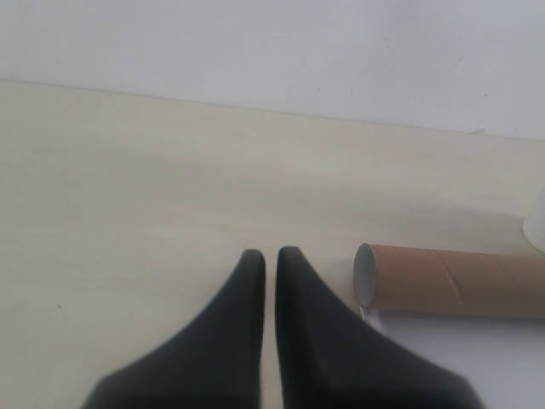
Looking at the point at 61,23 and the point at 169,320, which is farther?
the point at 61,23

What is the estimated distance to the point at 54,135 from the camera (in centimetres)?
53.6

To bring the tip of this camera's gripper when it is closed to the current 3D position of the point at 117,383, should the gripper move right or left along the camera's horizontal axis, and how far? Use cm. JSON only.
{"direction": "left", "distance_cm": 2.2}

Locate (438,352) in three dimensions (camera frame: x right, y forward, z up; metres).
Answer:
(0.129, 0.325, -0.128)

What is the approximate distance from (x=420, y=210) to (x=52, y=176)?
0.41m

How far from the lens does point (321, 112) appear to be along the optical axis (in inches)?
26.06

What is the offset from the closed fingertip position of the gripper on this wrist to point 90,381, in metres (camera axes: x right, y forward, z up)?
(-0.119, 0.156, -0.095)

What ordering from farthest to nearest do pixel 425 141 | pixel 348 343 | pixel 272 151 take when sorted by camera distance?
pixel 425 141 → pixel 272 151 → pixel 348 343

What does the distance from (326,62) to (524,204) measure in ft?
1.06

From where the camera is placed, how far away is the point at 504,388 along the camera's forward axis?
30.4 centimetres

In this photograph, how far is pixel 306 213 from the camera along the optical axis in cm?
45.6

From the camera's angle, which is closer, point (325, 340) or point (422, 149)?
point (325, 340)

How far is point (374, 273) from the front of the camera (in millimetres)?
328

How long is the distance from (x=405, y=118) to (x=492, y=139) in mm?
146

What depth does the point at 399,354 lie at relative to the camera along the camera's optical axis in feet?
0.22

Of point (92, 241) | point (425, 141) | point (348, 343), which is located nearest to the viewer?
point (348, 343)

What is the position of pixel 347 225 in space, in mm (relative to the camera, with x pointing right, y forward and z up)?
(82, 445, -42)

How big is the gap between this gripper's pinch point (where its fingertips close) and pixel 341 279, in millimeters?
270

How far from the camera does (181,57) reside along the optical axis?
623mm

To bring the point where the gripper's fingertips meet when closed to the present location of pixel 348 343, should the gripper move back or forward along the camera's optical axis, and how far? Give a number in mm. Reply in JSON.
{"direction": "back", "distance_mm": 50}

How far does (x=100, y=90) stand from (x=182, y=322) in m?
0.47

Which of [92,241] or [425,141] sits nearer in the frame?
[92,241]

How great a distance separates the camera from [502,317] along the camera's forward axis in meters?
0.34

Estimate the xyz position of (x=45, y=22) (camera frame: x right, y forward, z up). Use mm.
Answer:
(-323, 608, 234)

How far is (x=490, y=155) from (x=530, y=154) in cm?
7.2

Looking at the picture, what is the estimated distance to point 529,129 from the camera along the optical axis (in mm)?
673

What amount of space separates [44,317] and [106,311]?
4.3cm
